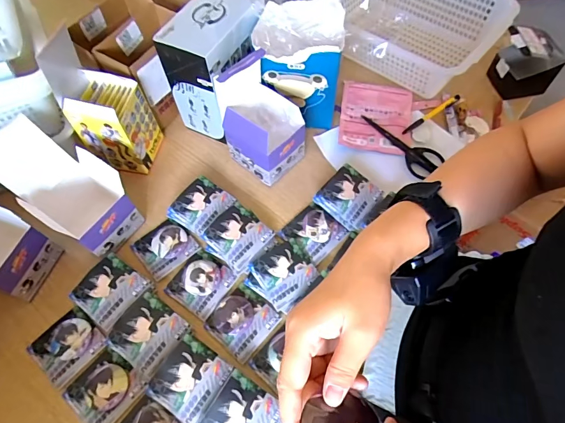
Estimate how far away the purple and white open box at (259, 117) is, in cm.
60.3
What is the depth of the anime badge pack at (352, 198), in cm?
61.1
